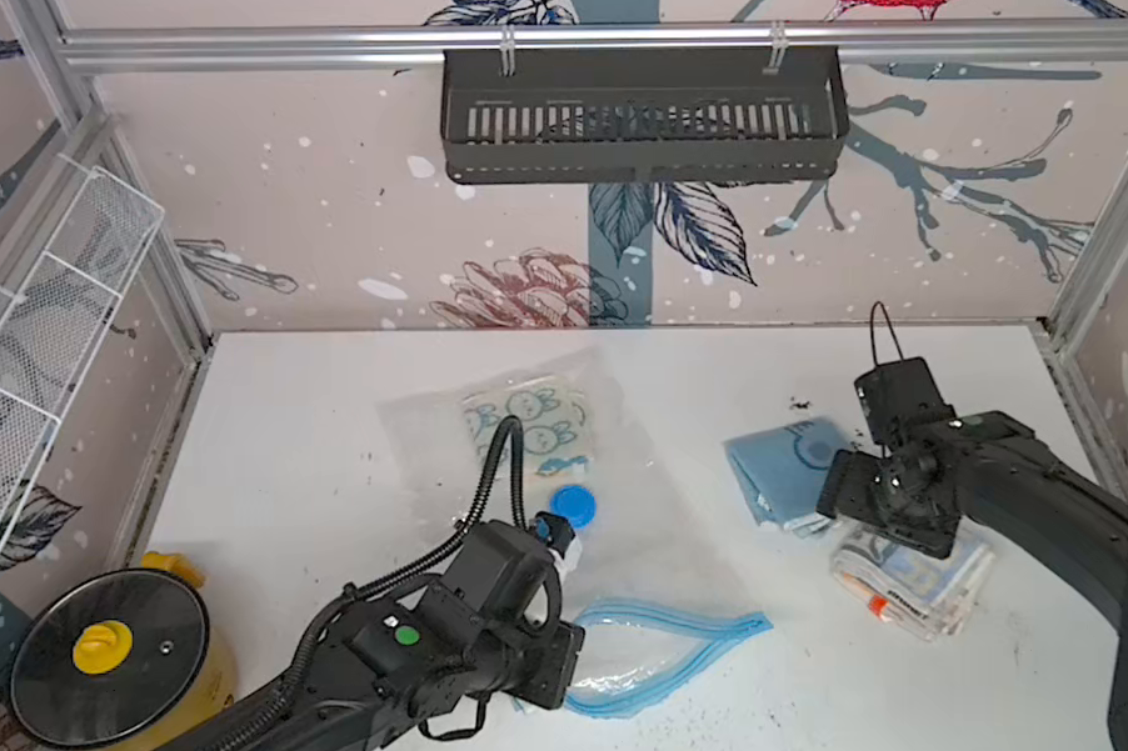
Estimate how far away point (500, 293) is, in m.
1.233
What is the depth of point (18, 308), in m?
0.793
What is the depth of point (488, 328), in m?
1.272
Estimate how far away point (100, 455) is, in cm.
106.7
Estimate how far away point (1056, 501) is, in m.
0.588
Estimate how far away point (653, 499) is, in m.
1.055
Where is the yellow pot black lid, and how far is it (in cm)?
(109, 652), 79.0 cm
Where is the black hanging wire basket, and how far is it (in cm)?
(509, 115), 95.4 cm
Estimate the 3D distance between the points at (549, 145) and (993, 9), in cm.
49.3
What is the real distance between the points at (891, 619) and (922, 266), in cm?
49.7
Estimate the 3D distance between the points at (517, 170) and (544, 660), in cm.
48.7
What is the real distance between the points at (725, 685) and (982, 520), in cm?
36.1
